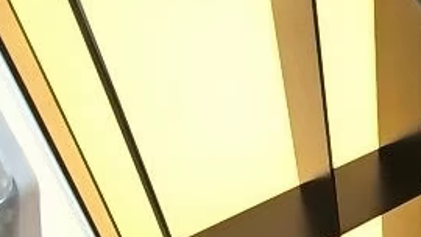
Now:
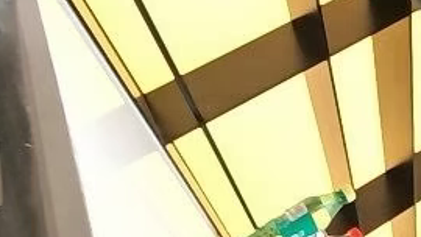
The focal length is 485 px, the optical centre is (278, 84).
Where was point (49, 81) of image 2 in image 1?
out of view
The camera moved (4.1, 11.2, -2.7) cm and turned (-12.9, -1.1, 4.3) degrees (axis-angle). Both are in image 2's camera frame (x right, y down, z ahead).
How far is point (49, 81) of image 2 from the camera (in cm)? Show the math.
Same point in image 1: out of view, so can't triangulate
Estimated depth ≈ 31.3 cm
